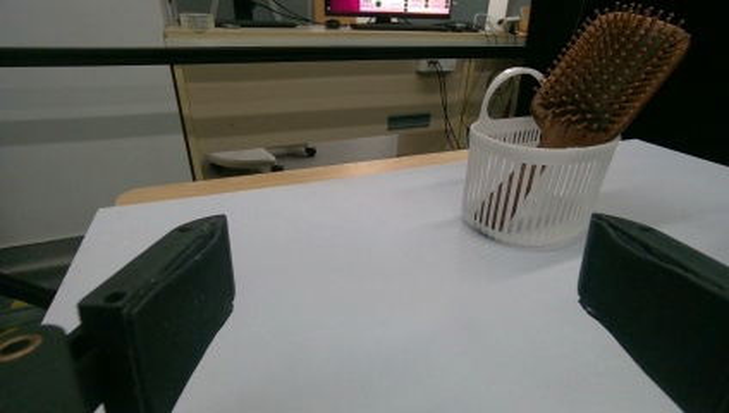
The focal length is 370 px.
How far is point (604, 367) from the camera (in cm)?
22.0
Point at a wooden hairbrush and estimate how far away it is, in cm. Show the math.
Pixel: (621, 55)
Endpoints: (565, 46), (640, 107)
Size in the image = √((640 − 565)² + (107 − 46)²) = 97 px
Physical size ≈ 8.4 cm
Depth = focal length × physical size / size in the image = 370 × 8.4 / 97 = 32.0 cm
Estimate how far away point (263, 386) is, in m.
0.204
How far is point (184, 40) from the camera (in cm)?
115.5
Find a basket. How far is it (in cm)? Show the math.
Pixel: (532, 184)
Endpoints: (471, 138), (601, 187)
Size in the image = √((601 − 471)² + (187 − 138)²) = 139 px
Physical size ≈ 12.4 cm
Depth = focal length × physical size / size in the image = 370 × 12.4 / 139 = 33.0 cm
